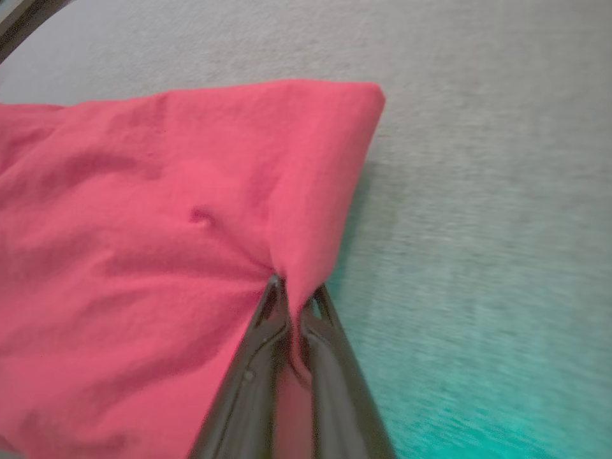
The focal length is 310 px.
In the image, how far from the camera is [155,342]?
10.0 centimetres

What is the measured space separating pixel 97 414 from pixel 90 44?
303 millimetres

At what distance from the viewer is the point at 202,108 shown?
0.126 m

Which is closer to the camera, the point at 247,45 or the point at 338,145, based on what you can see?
the point at 338,145

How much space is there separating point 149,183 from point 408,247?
101 millimetres

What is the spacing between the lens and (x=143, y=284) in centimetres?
10.8

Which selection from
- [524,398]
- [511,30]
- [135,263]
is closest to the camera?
[524,398]

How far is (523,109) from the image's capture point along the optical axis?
116mm

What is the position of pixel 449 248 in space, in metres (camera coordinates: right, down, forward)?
(0.046, 0.006, 0.103)

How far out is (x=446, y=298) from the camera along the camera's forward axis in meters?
0.098

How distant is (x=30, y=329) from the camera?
0.113 m

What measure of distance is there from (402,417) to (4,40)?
2663mm

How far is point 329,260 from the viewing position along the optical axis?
0.094 meters

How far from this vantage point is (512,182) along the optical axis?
10.6cm

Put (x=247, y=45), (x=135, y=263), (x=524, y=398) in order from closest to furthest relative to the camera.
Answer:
(x=524, y=398) < (x=135, y=263) < (x=247, y=45)

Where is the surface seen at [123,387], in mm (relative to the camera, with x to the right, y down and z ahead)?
(-60, 52, 96)

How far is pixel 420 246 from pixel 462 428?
5.4 cm

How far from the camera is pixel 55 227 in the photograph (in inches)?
4.64

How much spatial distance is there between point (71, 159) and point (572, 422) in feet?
0.618

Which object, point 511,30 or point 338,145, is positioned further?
point 511,30

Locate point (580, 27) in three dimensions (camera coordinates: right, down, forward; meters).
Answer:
(0.106, -0.078, 0.127)

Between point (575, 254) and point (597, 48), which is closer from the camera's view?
point (575, 254)

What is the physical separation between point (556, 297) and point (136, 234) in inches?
5.36
